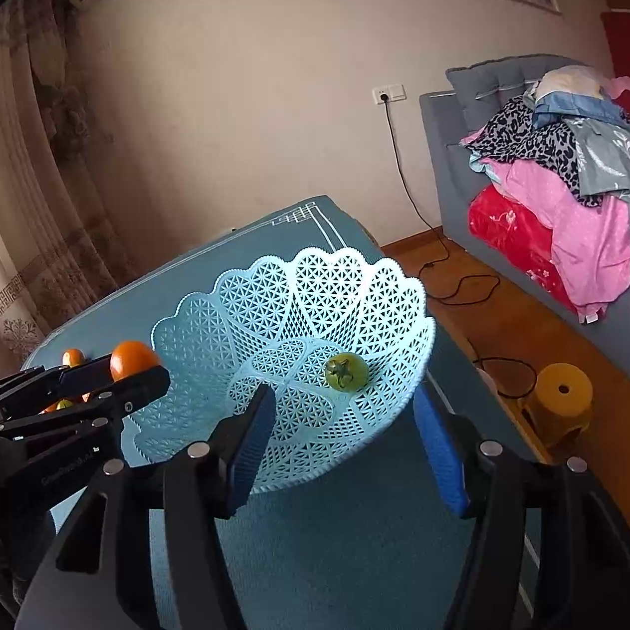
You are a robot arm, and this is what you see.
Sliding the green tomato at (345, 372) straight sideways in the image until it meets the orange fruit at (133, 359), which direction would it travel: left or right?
left

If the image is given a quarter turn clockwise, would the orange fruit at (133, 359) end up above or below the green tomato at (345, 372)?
above

